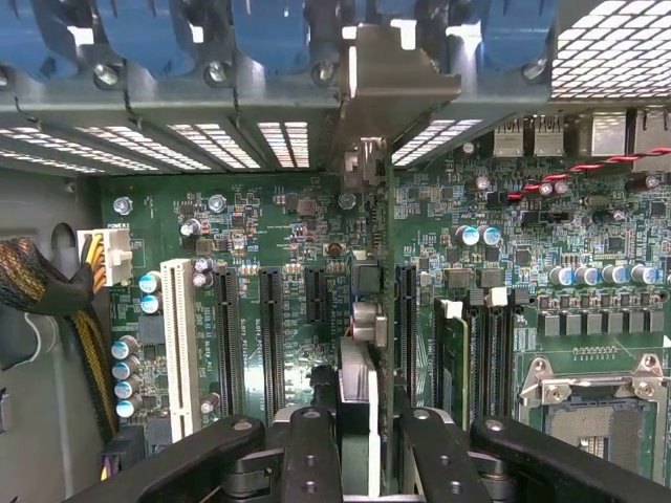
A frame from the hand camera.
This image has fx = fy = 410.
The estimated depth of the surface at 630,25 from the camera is 0.10 m.
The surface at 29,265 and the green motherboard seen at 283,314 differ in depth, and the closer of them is the surface at 29,265.
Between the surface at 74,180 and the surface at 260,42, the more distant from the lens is the surface at 74,180.
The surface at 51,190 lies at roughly 0.16 m from the camera.
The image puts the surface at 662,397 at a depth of 0.20 m.
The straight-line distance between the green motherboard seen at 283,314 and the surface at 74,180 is 0.11 m.
